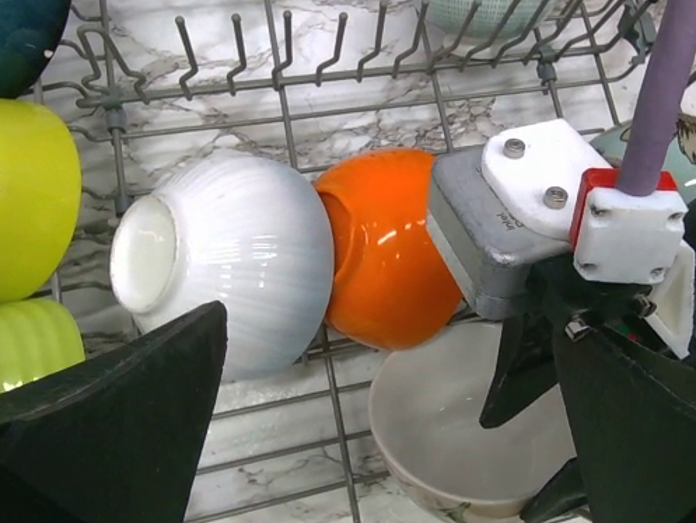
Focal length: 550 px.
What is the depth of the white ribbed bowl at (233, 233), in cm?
25.6
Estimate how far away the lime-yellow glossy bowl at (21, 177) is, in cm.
28.1
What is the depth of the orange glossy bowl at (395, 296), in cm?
29.8
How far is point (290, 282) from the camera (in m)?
0.251
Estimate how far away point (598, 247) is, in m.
0.123
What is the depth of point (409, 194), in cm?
27.9
